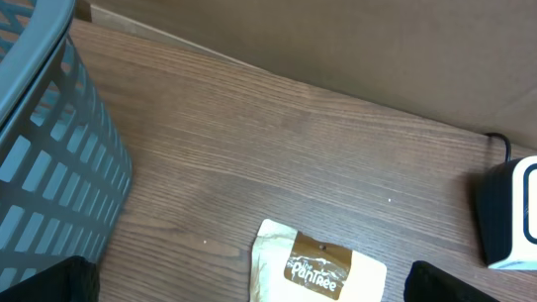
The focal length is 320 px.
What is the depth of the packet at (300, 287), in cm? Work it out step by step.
Real span ≈ 14.8 cm
Edge pixels: (251, 279), (380, 300)
Apparent span = √((380 - 251)² + (300 - 279)²) = 131 px
Distance = focal length × real span / apparent span = 320 × 14.8 / 131 = 36.2 cm
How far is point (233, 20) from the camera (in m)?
0.435
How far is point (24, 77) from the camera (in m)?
0.148
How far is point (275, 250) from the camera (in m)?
0.373
